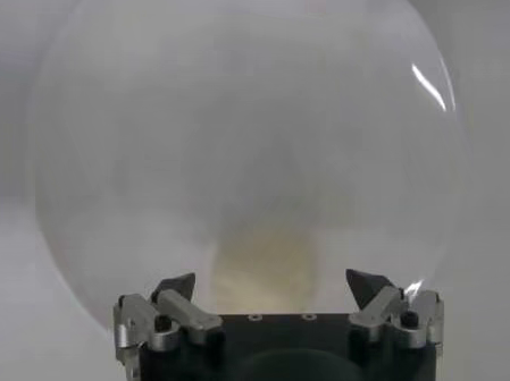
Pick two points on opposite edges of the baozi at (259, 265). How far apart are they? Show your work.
Real span ≈ 8.1 cm
Opposite edges: (214, 265), (316, 265)
Span in pixels = 316 − 214 = 102 px
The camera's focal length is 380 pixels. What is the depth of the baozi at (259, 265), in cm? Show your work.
Depth = focal length × real span ÷ span in pixels = 380 × 8.1 ÷ 102 = 30.2 cm
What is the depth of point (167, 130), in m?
0.263
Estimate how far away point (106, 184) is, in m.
0.256
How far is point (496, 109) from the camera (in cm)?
32.9
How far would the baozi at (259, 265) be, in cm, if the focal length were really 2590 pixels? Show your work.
Depth = focal length × real span ÷ span in pixels = 2590 × 8.1 ÷ 102 = 205.7 cm
